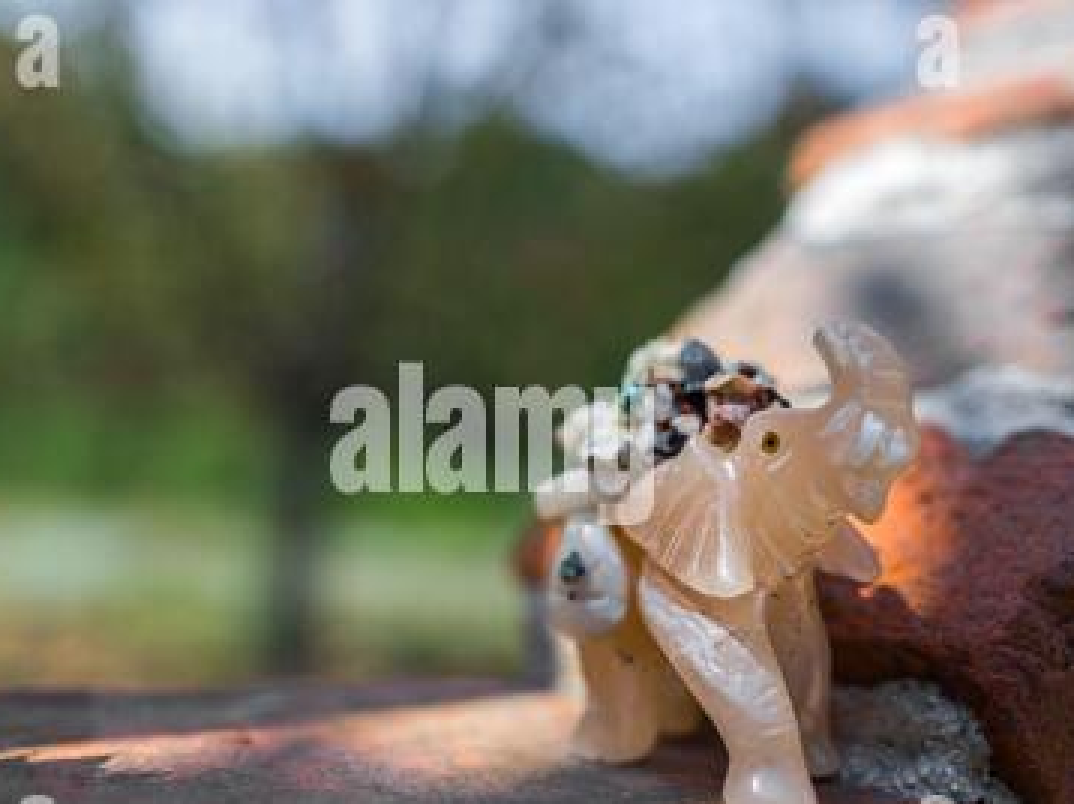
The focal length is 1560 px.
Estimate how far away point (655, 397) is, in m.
0.201
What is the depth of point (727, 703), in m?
0.184
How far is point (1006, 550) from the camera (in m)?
0.194
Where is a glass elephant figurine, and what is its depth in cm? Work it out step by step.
Location: (724, 553)
Endpoints: (724, 799), (820, 331)
Apparent size = √((820 - 724)² + (799 - 331)²) = 478 px
True size ≈ 5.8 cm
Depth = focal length · true size / apparent size = 1560 · 5.8 / 478 = 18.9 cm
